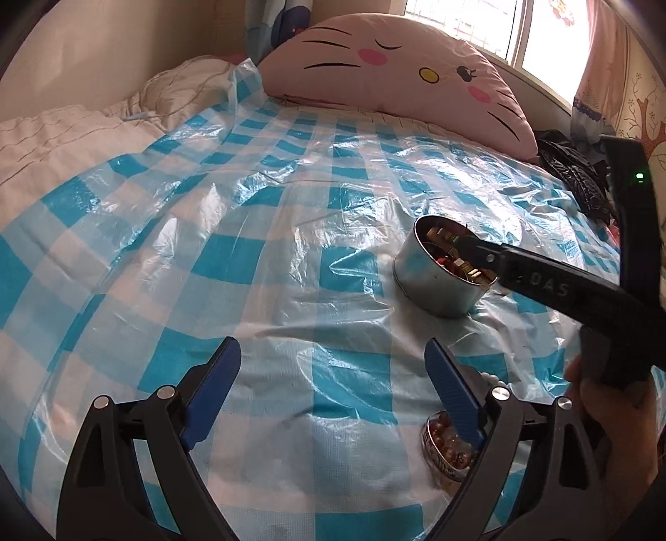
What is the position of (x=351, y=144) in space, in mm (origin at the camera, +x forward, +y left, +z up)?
(518, -44, 279)

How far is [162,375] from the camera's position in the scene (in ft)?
0.42

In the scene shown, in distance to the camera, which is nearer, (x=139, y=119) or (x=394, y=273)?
(x=394, y=273)

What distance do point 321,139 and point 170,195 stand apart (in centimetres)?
38.4

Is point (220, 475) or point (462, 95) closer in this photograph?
point (220, 475)

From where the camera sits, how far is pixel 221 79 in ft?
1.55

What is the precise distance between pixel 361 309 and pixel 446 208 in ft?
0.80

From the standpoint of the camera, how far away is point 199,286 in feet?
0.63

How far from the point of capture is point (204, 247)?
220 millimetres

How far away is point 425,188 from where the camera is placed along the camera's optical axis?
392 mm

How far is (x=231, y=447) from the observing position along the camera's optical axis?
10.7cm

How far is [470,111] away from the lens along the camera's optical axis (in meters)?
0.66

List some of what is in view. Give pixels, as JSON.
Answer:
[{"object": "bead bracelets", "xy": [447, 447]}]

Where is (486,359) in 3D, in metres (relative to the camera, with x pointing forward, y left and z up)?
(0.180, -0.133, -0.076)

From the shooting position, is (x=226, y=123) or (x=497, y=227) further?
(x=226, y=123)

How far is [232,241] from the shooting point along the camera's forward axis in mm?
233

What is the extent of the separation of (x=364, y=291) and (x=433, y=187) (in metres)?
0.29

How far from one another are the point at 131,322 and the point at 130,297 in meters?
0.02
